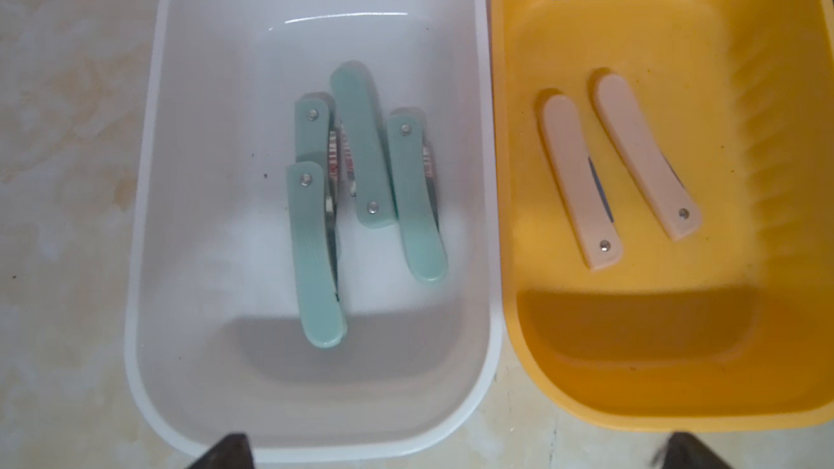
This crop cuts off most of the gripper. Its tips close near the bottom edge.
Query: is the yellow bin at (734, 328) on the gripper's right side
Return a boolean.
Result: True
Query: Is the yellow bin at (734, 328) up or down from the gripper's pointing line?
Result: Down
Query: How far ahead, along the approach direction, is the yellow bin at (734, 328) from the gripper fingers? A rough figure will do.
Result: 12 cm
